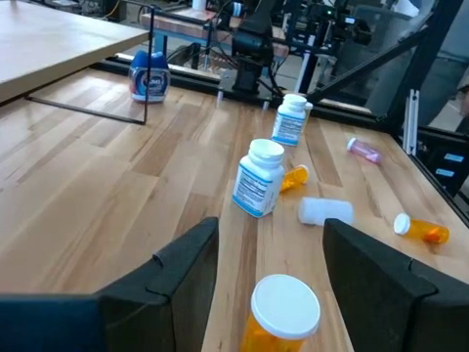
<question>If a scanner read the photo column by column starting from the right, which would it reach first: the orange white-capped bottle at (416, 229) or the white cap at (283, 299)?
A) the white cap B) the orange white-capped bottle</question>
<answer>B)</answer>
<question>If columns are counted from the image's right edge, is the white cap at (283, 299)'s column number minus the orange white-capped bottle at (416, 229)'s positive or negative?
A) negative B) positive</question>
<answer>B)</answer>
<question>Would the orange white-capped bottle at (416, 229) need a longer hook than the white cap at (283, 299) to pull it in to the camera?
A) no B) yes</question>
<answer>B)</answer>
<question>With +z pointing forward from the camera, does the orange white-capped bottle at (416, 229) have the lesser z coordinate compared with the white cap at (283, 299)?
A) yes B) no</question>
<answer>B)</answer>
